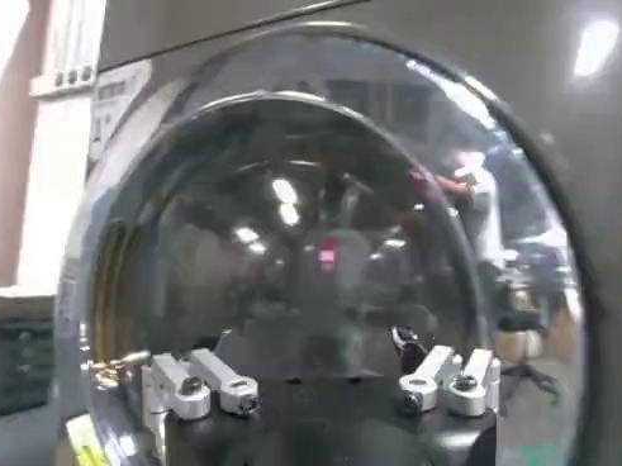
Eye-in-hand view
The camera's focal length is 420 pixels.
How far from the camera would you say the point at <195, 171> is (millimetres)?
Maybe 456 mm.
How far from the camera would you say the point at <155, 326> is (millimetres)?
Maybe 498 mm.
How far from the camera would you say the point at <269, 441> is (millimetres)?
Maybe 123 mm.
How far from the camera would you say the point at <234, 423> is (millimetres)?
Maybe 129 mm.
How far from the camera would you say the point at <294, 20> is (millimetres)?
Maybe 423 mm.
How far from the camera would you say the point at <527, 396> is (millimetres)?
Maybe 295 mm.
